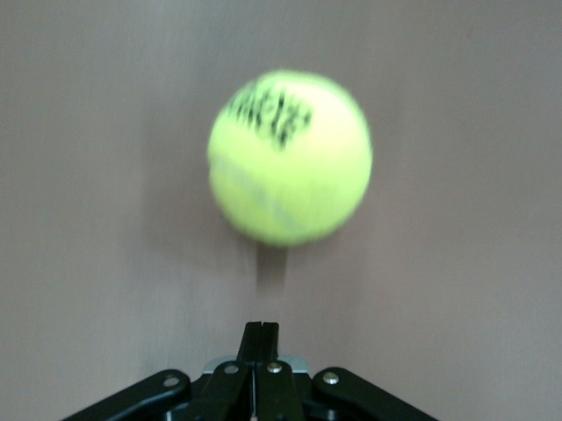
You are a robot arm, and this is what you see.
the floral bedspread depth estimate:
Not found
the surface at (x=392, y=146) z distance from camera:
18 centimetres
the ball @ (x=291, y=157) / the surface at (x=291, y=402) distance:
8 centimetres
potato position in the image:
Not in the image
